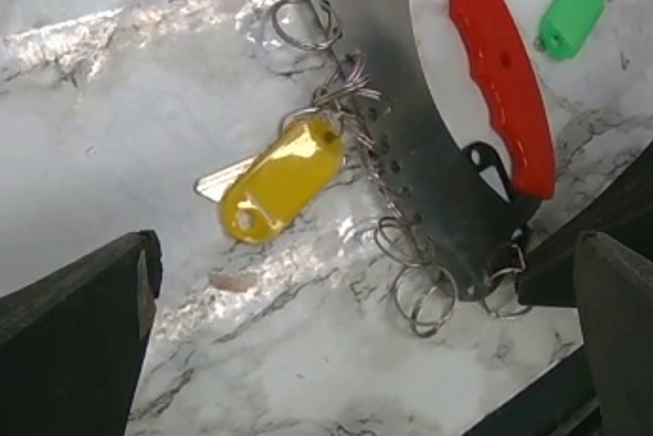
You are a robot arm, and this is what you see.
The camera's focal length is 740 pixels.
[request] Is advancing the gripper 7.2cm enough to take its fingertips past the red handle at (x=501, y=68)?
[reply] no
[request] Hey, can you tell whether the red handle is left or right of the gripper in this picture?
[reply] right
